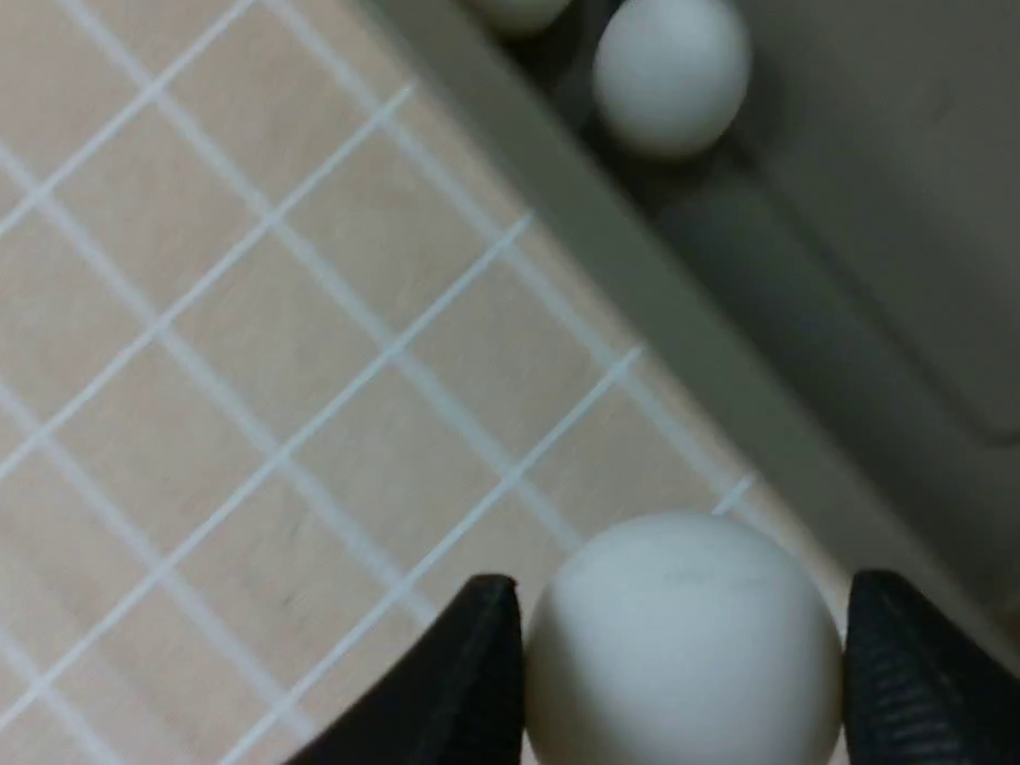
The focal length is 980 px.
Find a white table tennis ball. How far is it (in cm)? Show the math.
Position in the image: (683, 641)
Edges: (526, 638), (838, 638)
Size in the image = 838 − 526 = 312 px
Physical size ≈ 3.5 cm
Depth = focal length × physical size ÷ size in the image = 980 × 3.5 ÷ 312 = 11.0 cm
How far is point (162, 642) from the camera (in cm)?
26.0
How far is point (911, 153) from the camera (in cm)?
28.6
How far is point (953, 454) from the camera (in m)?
0.281
